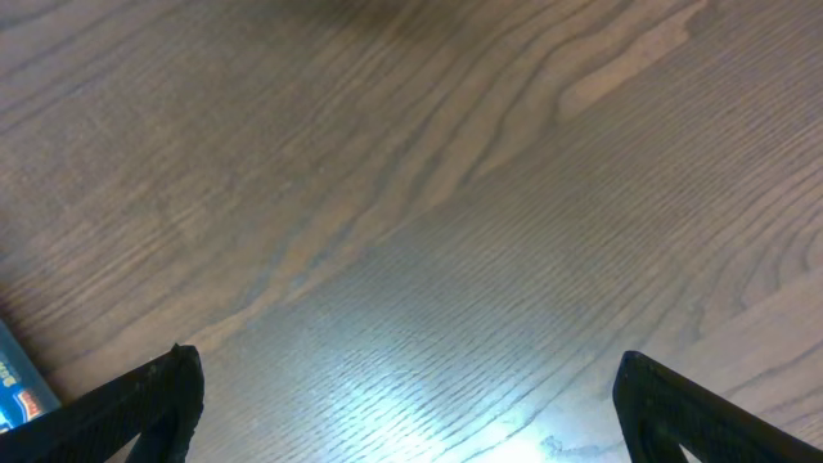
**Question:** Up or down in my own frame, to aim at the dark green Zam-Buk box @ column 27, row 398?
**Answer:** down

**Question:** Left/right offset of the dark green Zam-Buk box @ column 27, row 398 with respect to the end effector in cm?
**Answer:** left: 24.4

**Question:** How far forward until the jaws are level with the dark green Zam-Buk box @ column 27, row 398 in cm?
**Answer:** 12.3

